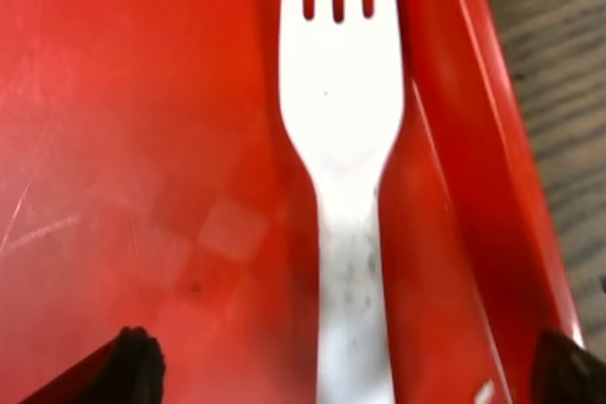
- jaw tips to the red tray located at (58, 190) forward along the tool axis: 3.5 cm
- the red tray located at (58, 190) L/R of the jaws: left
